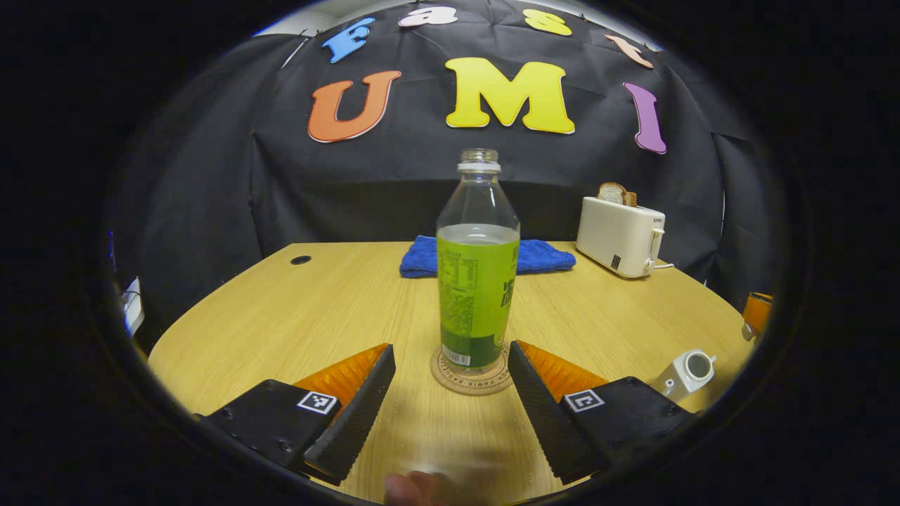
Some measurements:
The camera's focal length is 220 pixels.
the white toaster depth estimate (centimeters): 33.7
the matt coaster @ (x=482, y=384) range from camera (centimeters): 15.7
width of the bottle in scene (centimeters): 5.0
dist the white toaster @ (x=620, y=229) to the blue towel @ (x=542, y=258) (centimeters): 17.8
